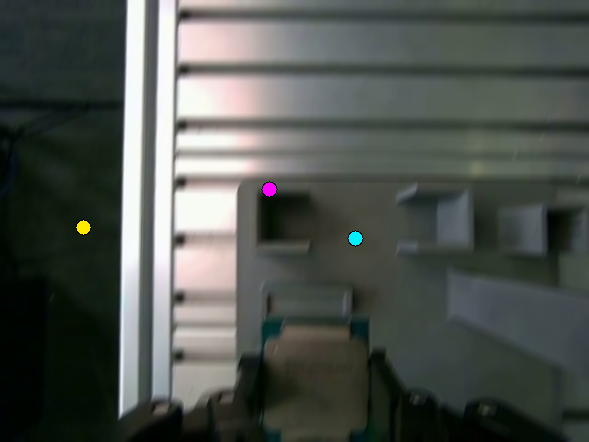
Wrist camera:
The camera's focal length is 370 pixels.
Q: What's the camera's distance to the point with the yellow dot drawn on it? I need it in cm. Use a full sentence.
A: The point with the yellow dot drawn on it sits 111.2 cm from the camera.
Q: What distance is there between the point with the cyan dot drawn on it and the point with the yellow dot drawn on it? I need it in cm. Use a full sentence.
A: From the point with the cyan dot drawn on it to the point with the yellow dot drawn on it it is 110.4 cm.
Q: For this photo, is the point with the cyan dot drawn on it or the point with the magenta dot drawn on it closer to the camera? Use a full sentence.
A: Of the point with the magenta dot drawn on it and the point with the cyan dot drawn on it, the one nearer the lens is the point with the magenta dot drawn on it.
